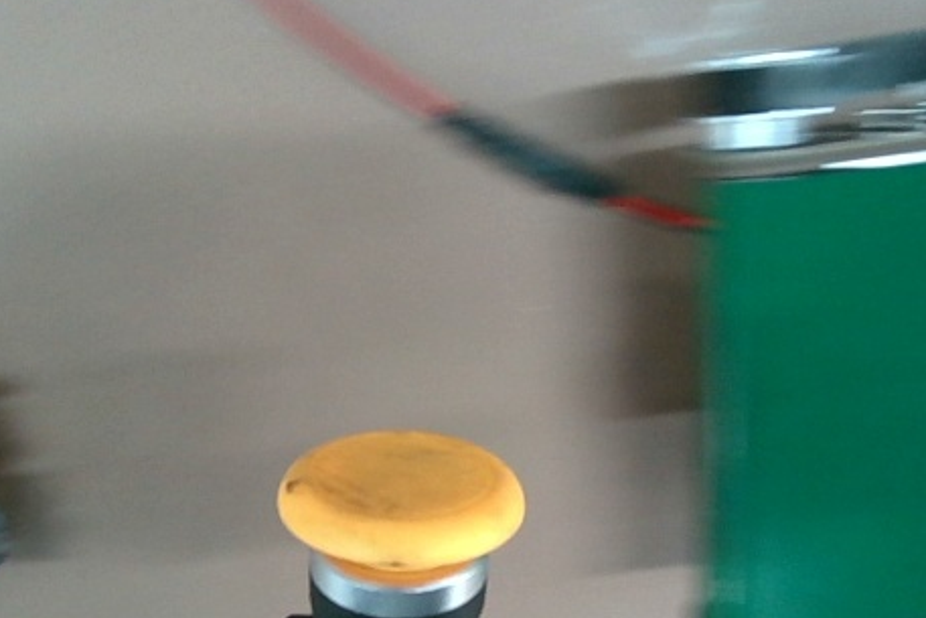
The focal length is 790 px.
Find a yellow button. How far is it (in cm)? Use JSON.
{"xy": [381, 499], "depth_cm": 12.6}
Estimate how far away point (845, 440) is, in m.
0.220
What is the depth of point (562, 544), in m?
0.317
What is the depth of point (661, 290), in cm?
27.1
